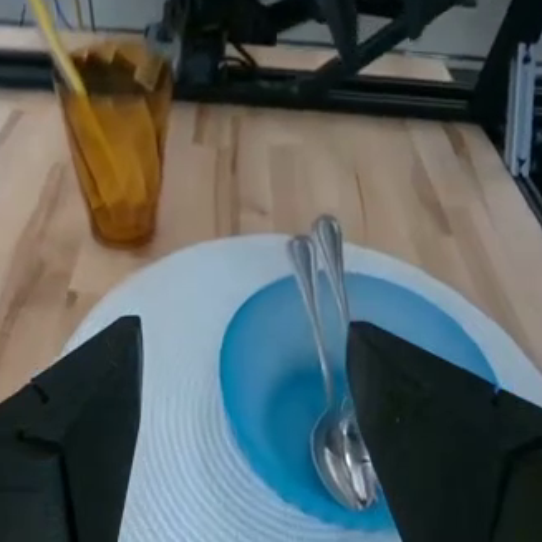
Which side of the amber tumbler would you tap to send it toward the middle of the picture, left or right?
left
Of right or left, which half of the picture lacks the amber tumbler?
right
